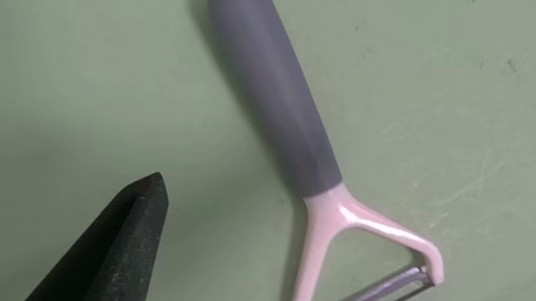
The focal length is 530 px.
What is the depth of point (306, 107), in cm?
19.7
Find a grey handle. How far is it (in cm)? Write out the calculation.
Pixel: (254, 41)
Edges: (248, 95), (302, 72)
Apparent size = √((302 - 248)² + (95 - 72)²) = 59 px
Real size ≈ 2.2 cm
Distance = focal length × real size / apparent size = 530 × 2.2 / 59 = 19.8 cm
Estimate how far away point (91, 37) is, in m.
0.200
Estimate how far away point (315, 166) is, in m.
0.199
